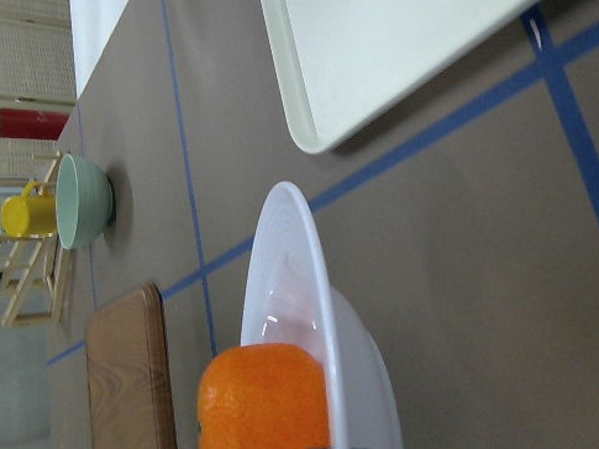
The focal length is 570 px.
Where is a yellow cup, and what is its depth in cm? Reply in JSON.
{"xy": [27, 214], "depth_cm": 92.1}
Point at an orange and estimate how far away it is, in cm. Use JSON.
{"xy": [261, 399], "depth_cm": 18.0}
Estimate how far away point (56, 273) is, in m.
1.055
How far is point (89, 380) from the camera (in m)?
0.863
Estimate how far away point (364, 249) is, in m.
0.369
